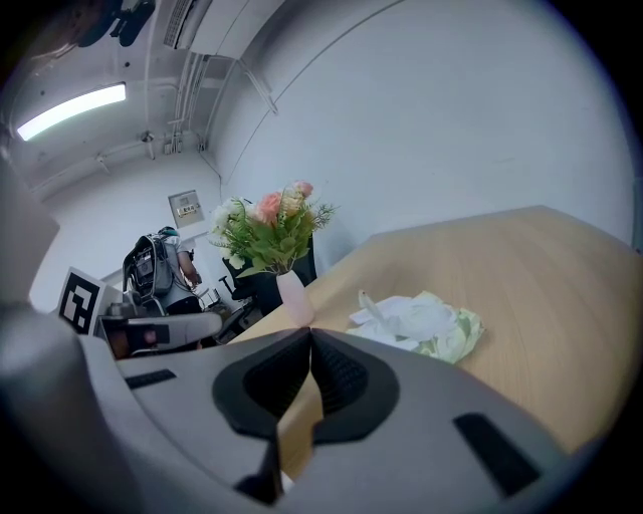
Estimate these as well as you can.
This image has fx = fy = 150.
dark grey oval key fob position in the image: Can't see any dark grey oval key fob
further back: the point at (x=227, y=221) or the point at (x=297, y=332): The point at (x=227, y=221)
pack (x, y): (x=442, y=336)
